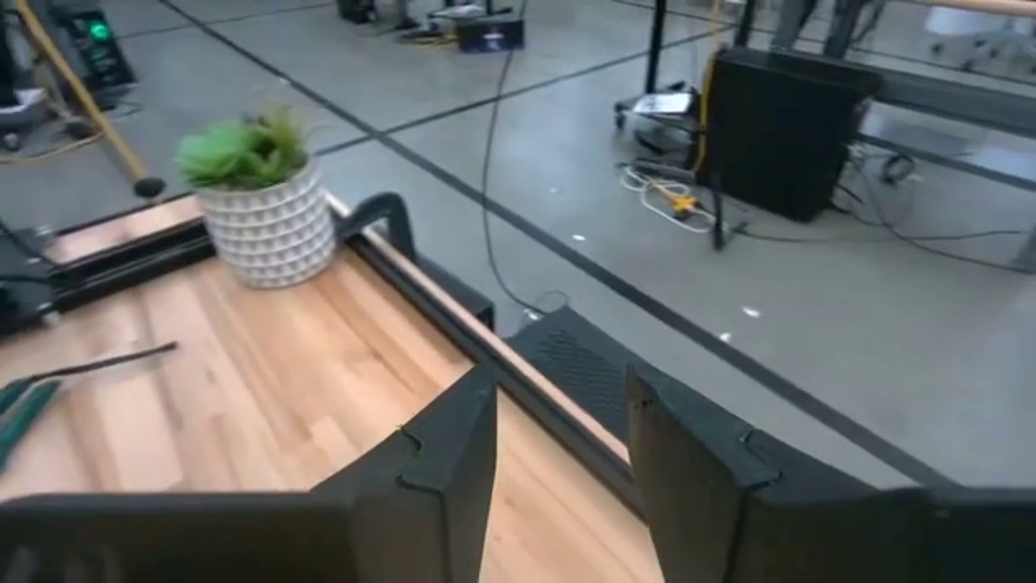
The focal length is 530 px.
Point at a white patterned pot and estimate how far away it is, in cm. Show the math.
Pixel: (271, 225)
Endpoints: (215, 245), (329, 215)
Span in pixels = √((329 − 215)² + (245 − 215)²) = 118 px
Real span ≈ 12.7 cm
Distance from the camera = focal length × real span / span in pixels = 530 × 12.7 / 118 = 57.0 cm
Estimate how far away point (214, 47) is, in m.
4.528
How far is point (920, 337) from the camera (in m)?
1.700
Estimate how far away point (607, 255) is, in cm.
209.1
